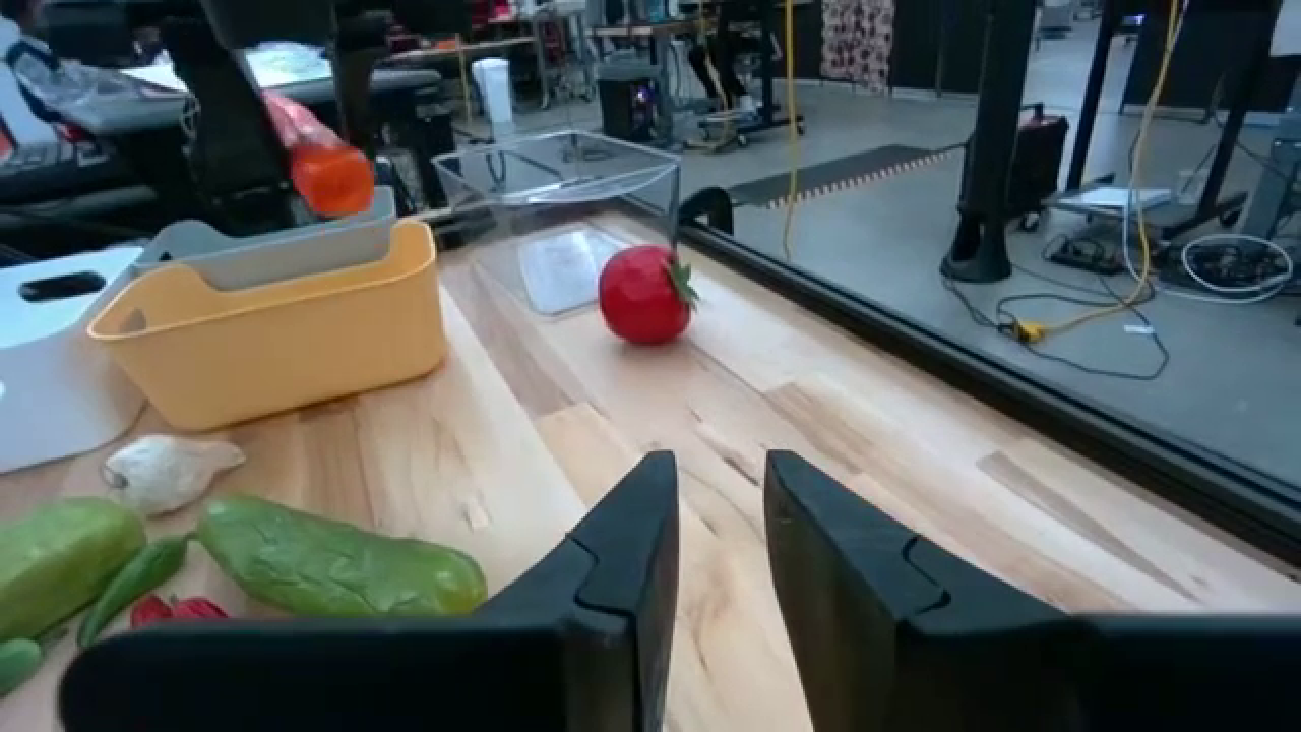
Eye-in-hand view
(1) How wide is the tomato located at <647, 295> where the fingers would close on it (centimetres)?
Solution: In reality, the tomato located at <647, 295> is 6.6 centimeters wide.
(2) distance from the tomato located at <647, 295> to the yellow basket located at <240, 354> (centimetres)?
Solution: distance from the tomato located at <647, 295> to the yellow basket located at <240, 354> is roughly 25.7 centimeters
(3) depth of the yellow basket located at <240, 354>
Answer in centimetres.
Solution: The yellow basket located at <240, 354> lies at roughly 40.2 centimeters from the camera.
